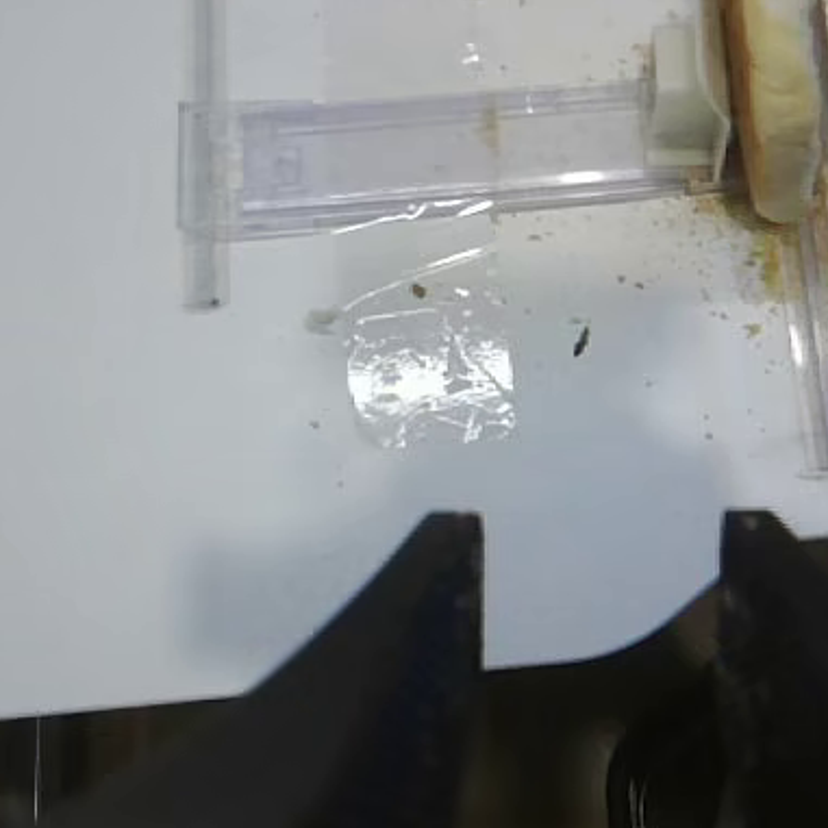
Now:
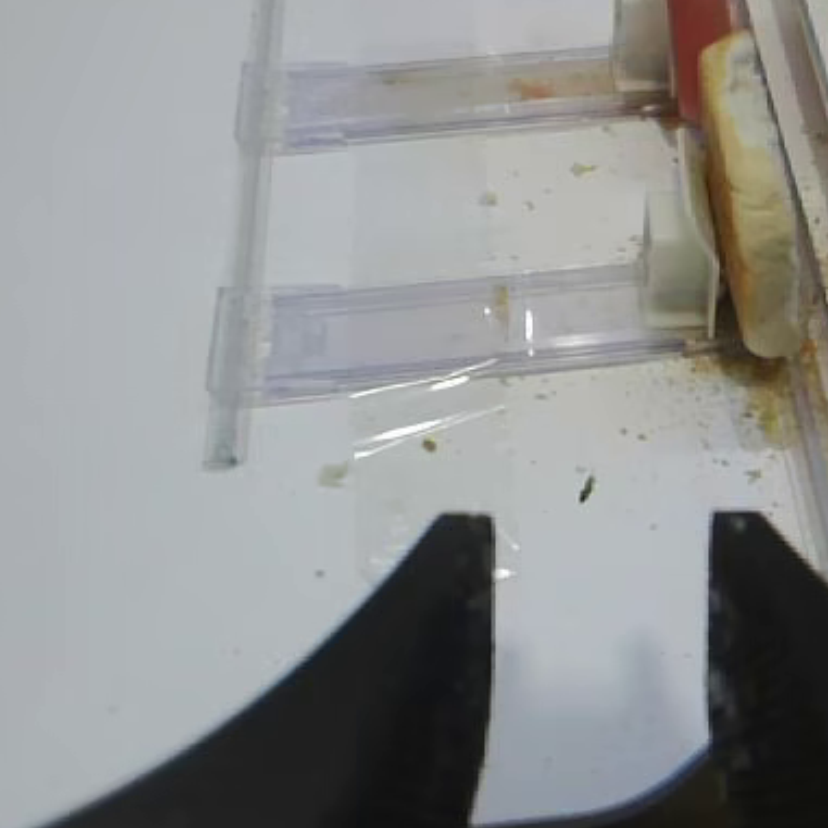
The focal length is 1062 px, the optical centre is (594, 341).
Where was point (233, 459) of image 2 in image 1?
[214, 301]
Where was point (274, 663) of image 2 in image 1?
[275, 516]
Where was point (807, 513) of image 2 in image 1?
[803, 373]
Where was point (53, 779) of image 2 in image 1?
[73, 622]
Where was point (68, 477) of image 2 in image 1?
[45, 317]
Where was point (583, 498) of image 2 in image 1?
[577, 352]
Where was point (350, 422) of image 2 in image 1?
[334, 263]
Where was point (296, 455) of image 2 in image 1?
[280, 298]
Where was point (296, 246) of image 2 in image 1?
[261, 47]
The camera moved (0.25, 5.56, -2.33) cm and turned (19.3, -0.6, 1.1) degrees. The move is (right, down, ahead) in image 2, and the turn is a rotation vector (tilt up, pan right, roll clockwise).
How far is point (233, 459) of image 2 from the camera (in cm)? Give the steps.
Same point in image 1: (214, 301)
Lens distortion: small
Corrected for the turn = (214, 301) rotated by (-19.3, 0.6, -1.1) degrees = (212, 676)
Parallax in y = 676 − 459 = 217 px
Pixels from centre = 676 − 341 = 335 px
Depth = (focal length × move down − pixels from centre × move ahead) ÷ parallax = (1062 × 5.56 − 335 × (-2.33)) ÷ 217 = (5904.72 − (-780.55)) ÷ 217 = 6685.27 ÷ 217 = 30.8 cm
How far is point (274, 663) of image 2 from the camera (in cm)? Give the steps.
Same point in image 1: (275, 516)
Lens distortion: small
Corrected for the turn = (275, 516) rotated by (-19.3, 0.6, -1.1) degrees = (256, 927)
Parallax in y = 927 − 663 = 264 px
Pixels from centre = 927 − 341 = 586 px
Depth = (focal length × move down − pixels from centre × move ahead) ÷ parallax = (1062 × 5.56 − 586 × (-2.33)) ÷ 264 = (5904.72 − (-1365.38)) ÷ 264 = 7270.1 ÷ 264 = 27.5 cm
